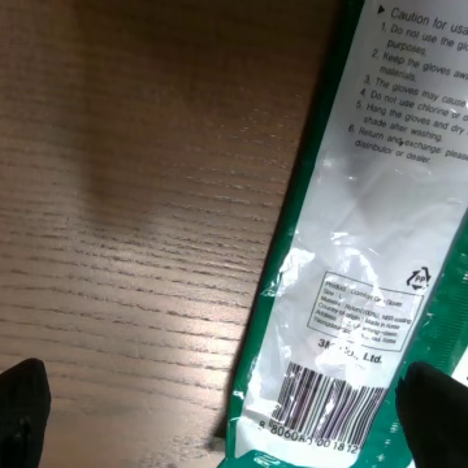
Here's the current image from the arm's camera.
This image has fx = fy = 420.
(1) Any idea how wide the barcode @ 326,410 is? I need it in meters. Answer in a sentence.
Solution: The estimated width of the barcode @ 326,410 is 0.034 m.
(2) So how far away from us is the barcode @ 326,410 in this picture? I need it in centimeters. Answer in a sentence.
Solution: The z-distance from the camera to the barcode @ 326,410 is 15.2 cm.
